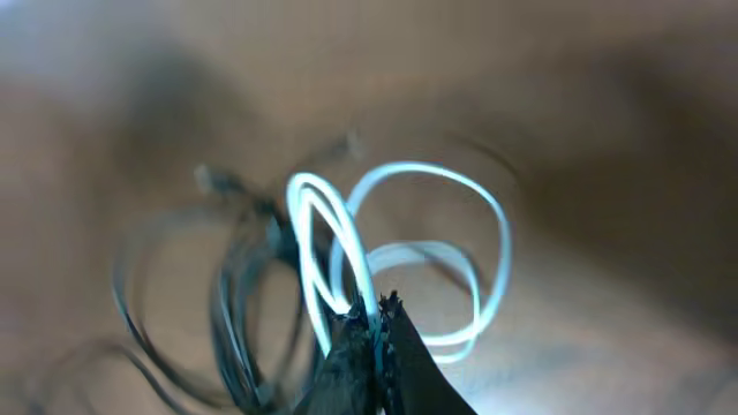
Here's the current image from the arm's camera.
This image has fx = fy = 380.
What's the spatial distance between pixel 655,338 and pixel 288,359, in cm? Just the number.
21.5
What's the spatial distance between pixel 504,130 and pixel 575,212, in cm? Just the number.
6.6
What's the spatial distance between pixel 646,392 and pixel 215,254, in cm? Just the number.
29.1
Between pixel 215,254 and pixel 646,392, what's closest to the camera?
pixel 646,392
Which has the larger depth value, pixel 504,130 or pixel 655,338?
pixel 504,130
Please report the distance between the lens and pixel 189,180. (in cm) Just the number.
33.0
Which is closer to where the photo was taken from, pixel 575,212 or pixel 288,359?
pixel 575,212
